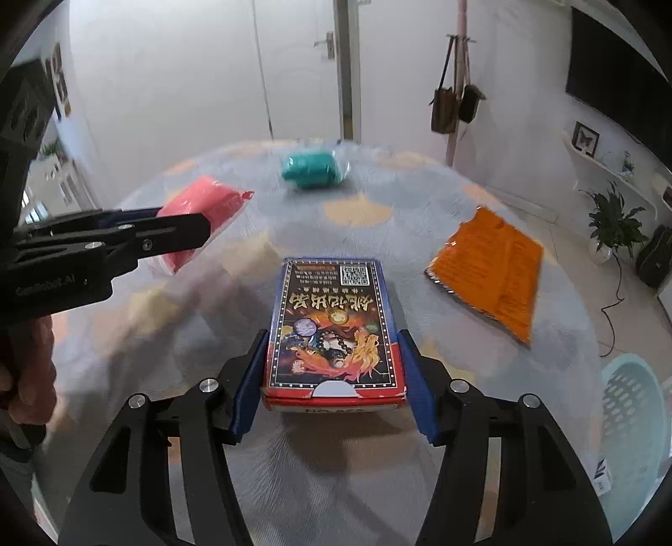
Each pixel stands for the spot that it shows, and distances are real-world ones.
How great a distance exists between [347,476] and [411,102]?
5.505 ft

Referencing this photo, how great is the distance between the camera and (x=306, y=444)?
102 millimetres

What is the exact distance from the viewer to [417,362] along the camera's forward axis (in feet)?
0.273

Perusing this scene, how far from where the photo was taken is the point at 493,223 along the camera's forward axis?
0.181m

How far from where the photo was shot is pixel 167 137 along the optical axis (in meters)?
1.204

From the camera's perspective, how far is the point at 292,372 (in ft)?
0.288

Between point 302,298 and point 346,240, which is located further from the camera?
point 346,240

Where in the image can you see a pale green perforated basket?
(634,424)

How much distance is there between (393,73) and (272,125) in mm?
1095

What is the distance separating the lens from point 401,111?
1.333 m

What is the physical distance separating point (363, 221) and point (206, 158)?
24.9 centimetres

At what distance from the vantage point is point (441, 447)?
0.096m

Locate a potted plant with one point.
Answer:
(613, 223)

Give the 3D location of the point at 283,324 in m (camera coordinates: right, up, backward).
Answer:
(-0.022, -0.021, -0.104)

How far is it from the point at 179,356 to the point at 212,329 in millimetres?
28

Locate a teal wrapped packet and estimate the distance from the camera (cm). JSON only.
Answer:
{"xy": [313, 168], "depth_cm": 21.9}

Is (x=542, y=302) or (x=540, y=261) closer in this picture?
(x=542, y=302)

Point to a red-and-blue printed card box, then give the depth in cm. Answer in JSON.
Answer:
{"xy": [334, 328], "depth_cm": 10.3}

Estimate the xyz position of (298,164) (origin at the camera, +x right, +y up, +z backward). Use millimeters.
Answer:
(-34, 99, -219)

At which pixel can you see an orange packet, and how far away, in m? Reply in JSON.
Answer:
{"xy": [492, 265], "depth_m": 0.155}

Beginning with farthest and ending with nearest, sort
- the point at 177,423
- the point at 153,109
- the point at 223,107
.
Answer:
the point at 223,107, the point at 153,109, the point at 177,423

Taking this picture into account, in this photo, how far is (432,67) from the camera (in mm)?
1030

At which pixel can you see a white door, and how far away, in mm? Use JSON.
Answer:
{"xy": [294, 67], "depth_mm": 1330}
